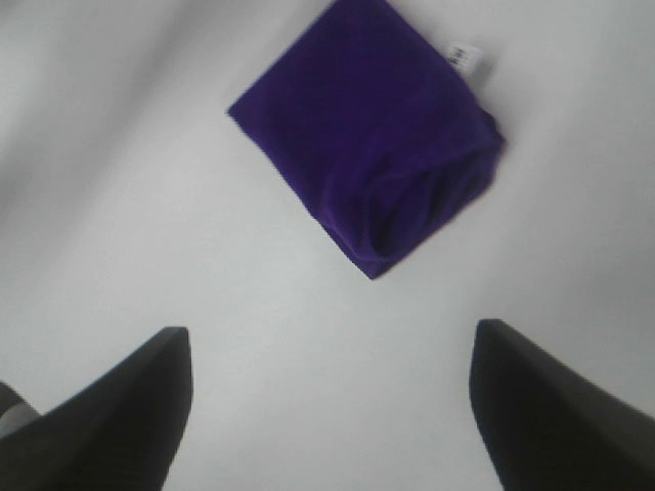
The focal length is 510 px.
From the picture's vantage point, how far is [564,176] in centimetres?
32.4

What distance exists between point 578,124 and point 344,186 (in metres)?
0.152

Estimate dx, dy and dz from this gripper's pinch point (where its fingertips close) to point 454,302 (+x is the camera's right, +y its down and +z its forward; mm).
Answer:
(83, 18, 217)

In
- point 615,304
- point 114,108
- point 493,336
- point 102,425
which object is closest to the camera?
point 102,425

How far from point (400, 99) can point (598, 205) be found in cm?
13.9

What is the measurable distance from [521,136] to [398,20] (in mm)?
110

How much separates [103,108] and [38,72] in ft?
0.226

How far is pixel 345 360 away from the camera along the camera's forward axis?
1.157 feet

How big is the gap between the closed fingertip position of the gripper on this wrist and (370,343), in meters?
0.235

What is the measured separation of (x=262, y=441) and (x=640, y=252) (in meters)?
0.276

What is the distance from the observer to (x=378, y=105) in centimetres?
34.1

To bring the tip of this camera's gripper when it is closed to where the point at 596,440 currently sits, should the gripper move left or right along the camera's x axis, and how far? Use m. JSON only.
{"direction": "right", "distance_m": 0.037}

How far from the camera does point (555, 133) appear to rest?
326 mm

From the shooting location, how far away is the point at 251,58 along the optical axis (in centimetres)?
37.5

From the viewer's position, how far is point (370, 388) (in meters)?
0.348

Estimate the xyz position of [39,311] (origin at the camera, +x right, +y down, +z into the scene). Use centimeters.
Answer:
(-23.0, 6.7, 41.2)

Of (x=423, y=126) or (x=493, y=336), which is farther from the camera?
(x=423, y=126)

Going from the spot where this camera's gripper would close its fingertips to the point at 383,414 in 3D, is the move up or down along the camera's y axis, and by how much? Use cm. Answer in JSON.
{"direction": "down", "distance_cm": 9.4}

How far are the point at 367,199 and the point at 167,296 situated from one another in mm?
169

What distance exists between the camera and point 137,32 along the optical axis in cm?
39.7

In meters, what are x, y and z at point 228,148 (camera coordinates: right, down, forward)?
(-0.073, -0.058, 0.377)

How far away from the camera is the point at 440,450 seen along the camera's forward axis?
0.335m

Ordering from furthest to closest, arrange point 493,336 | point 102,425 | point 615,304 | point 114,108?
point 114,108 > point 615,304 > point 493,336 > point 102,425

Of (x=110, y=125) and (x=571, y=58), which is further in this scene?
(x=110, y=125)

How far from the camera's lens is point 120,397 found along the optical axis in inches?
3.37

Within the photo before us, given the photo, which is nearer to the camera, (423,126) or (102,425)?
(102,425)

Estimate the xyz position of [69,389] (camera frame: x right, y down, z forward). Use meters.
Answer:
(-0.202, 0.126, 0.403)
